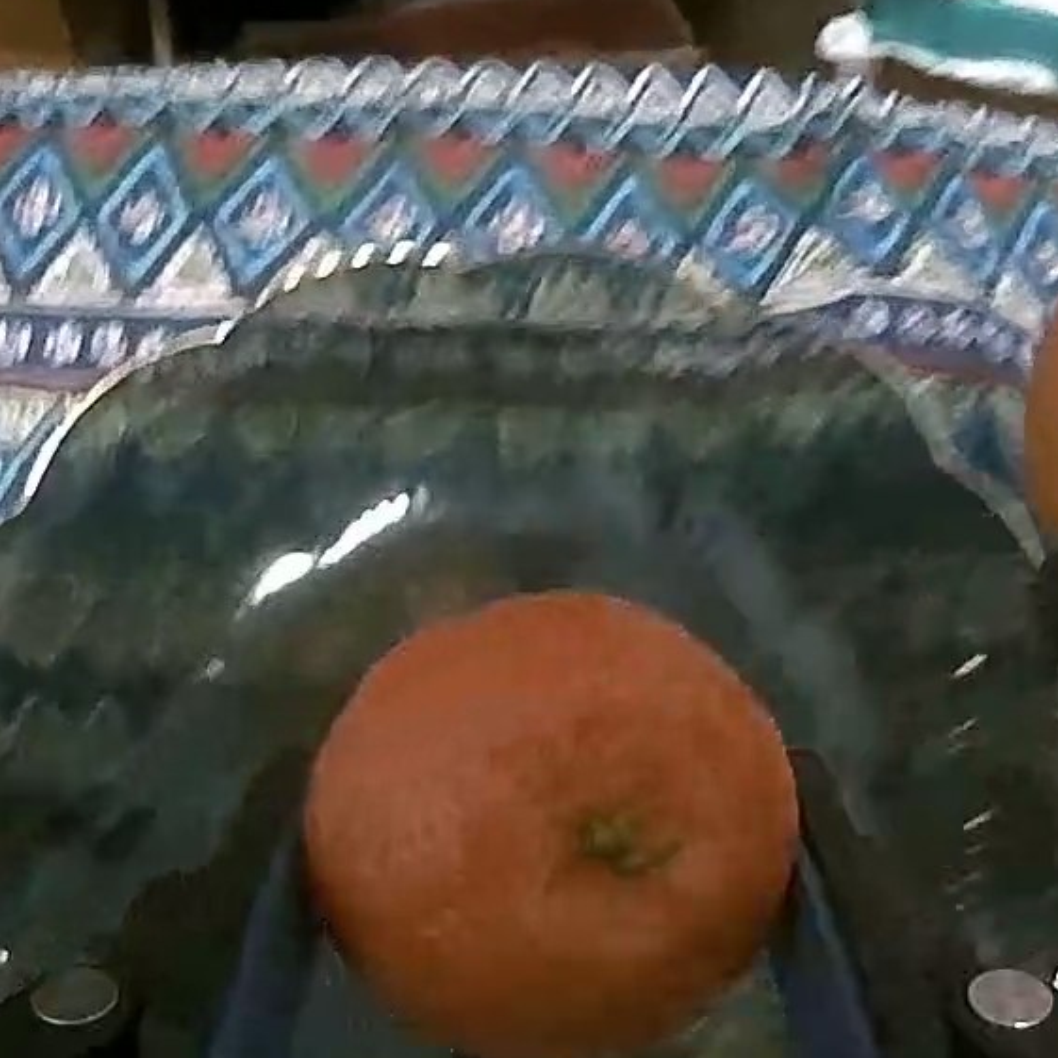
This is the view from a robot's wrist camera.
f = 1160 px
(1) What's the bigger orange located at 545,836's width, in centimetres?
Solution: I'd say 4.1 centimetres.
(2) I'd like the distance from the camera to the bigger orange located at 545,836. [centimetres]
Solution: About 8.6 centimetres.
